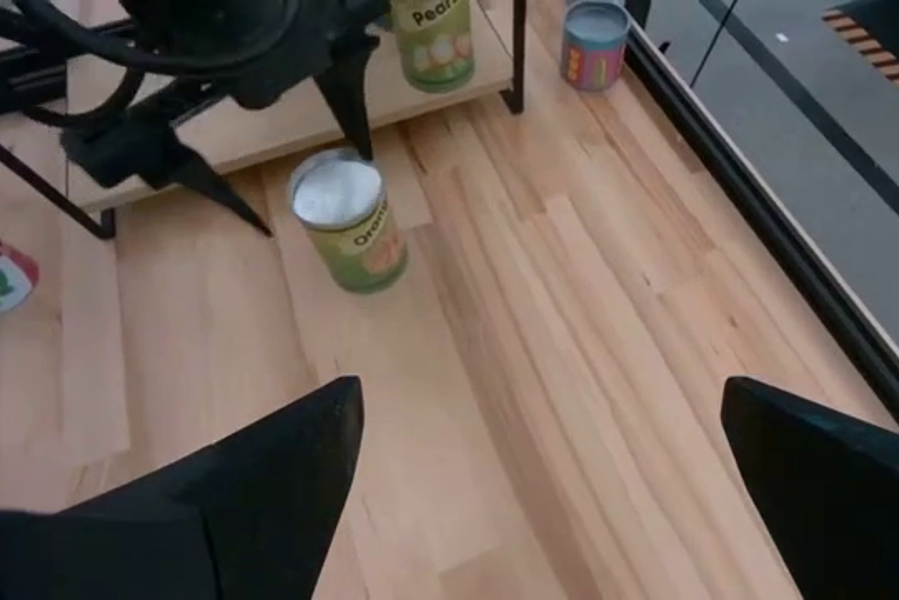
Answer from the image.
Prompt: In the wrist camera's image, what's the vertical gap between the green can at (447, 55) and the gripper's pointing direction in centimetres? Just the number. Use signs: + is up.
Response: +9.2

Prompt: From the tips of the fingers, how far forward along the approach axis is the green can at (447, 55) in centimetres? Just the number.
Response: 41.0

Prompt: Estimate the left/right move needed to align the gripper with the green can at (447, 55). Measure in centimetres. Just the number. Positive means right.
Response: -5.7

